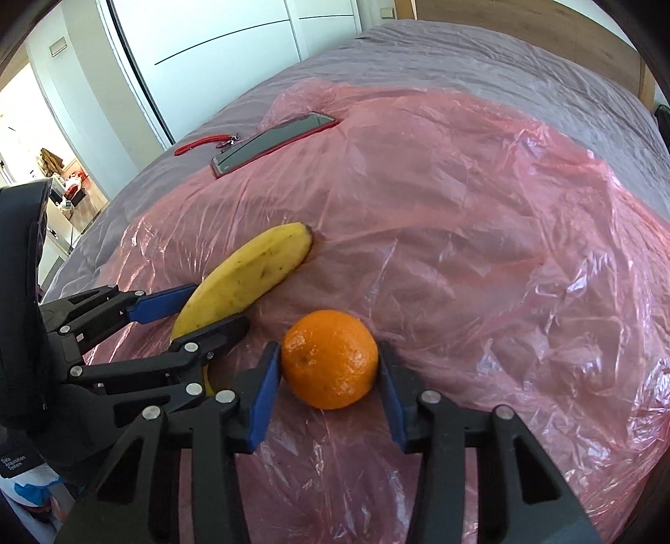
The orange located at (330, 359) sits 0.095 meters from the camera.
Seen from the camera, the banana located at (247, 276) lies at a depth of 0.139 meters.
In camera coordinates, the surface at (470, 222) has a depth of 0.126 meters.
